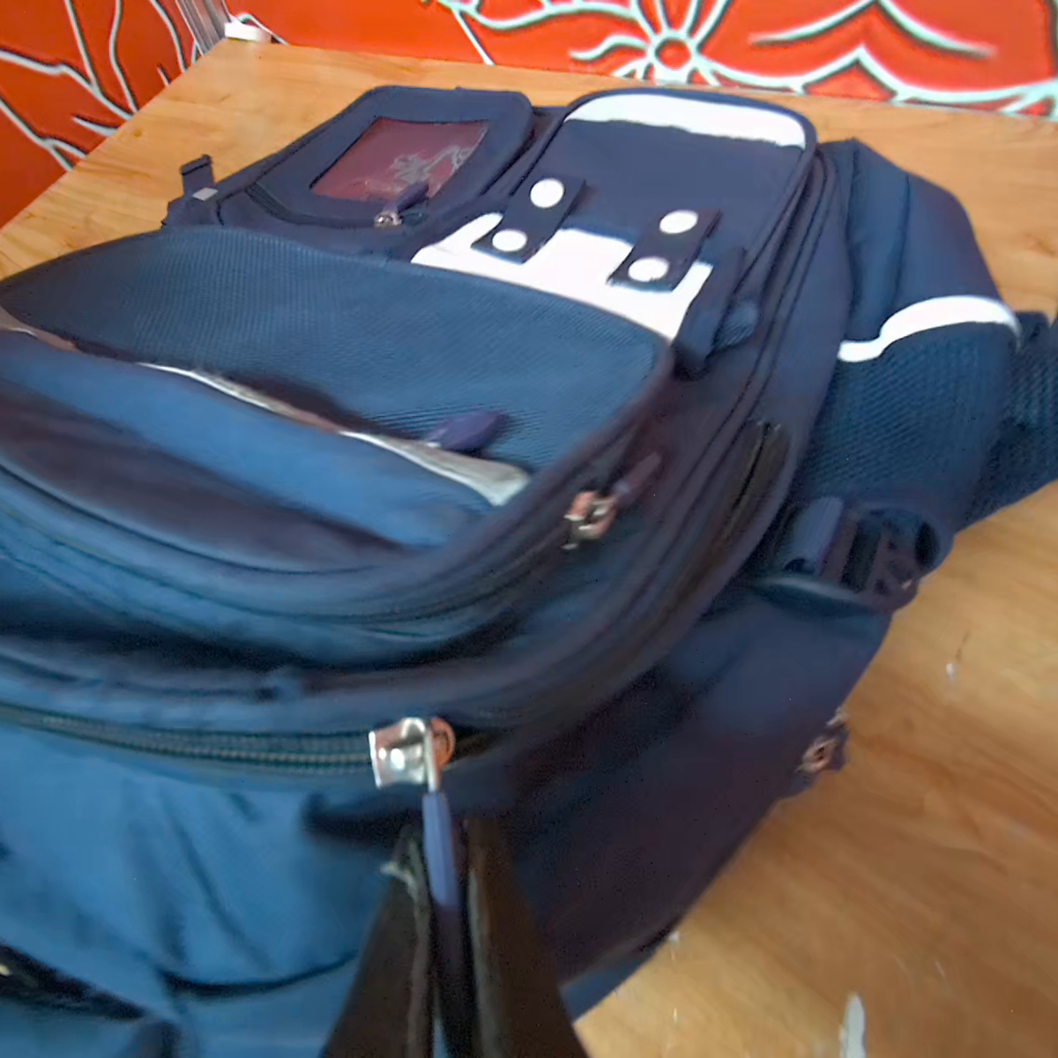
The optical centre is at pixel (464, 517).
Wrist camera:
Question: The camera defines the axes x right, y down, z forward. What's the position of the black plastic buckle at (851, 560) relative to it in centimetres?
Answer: [12.5, 1.5, 18.4]

